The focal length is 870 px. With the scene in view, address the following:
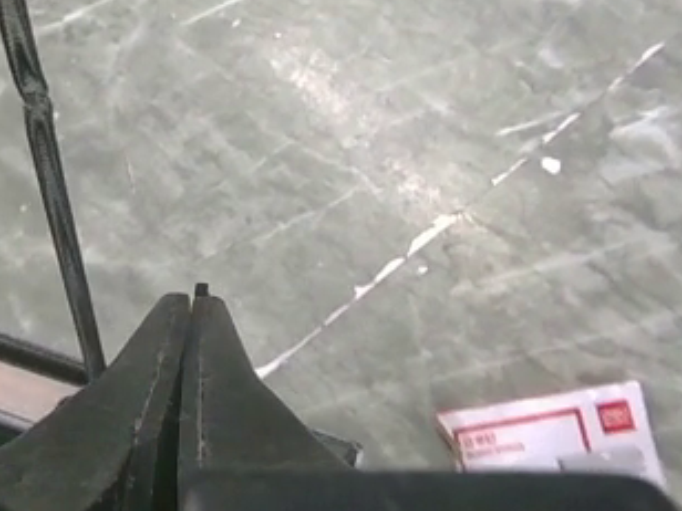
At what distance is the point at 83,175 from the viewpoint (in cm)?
36.5

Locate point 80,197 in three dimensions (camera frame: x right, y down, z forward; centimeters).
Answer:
(-11.2, -2.5, 36.3)

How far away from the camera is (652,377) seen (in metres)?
0.31

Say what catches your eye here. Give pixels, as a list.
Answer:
- thin black rod (40, 147)

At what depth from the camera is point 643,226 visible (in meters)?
0.33

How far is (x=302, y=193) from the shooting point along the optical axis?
347 mm

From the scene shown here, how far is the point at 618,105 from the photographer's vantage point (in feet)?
1.10

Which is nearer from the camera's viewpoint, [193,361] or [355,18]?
[193,361]

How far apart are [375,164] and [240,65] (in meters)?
0.07

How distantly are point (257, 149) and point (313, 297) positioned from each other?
6.6cm

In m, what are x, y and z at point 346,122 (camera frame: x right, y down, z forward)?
(0.002, -0.053, 0.350)

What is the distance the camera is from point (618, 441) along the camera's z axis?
0.30 m

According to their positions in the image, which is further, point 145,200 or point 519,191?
point 145,200

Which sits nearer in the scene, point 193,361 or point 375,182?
point 193,361

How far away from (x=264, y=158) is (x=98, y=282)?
8.6 centimetres

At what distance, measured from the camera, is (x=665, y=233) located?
323mm

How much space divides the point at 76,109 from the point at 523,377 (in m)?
0.22

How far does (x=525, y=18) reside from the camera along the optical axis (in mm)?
347
